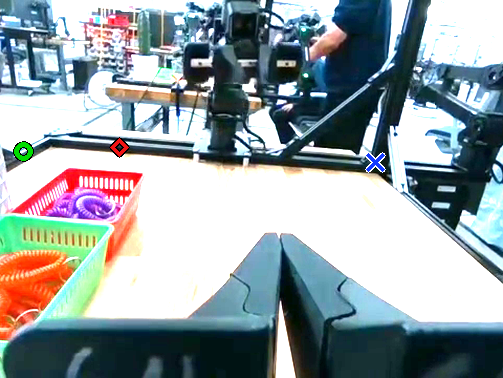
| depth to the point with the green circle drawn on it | 65 centimeters |
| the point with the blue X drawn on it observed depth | 78 centimeters |
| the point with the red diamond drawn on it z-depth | 75 centimeters |
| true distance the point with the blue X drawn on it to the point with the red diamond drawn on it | 58 centimeters |
